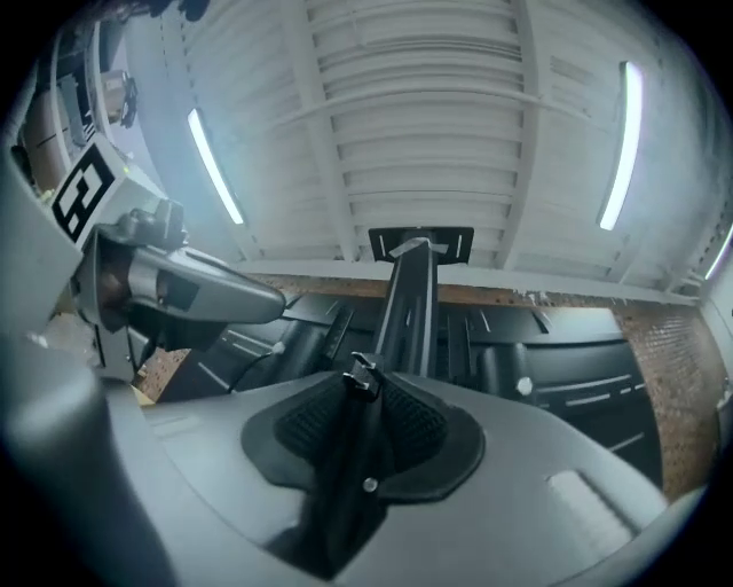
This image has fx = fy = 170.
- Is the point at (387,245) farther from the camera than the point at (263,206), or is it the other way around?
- the point at (263,206)
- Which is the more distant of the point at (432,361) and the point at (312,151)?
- the point at (312,151)
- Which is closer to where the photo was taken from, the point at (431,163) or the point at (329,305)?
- the point at (329,305)
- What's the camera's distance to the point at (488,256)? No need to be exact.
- roughly 1.42 m
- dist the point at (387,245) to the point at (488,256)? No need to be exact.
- roughly 1.47 m
